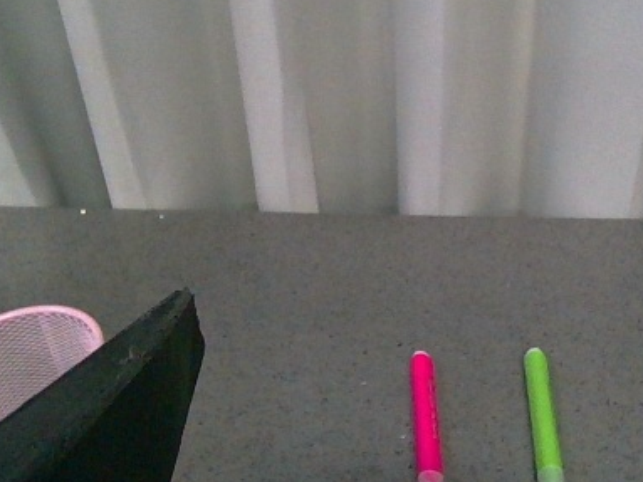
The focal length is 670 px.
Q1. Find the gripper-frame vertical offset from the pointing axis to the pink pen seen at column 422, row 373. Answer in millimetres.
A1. 287 mm down

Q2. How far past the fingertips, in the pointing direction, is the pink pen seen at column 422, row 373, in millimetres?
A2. 252 mm

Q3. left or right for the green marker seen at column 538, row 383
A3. right

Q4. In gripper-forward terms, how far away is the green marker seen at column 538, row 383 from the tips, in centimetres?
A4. 24.2 cm

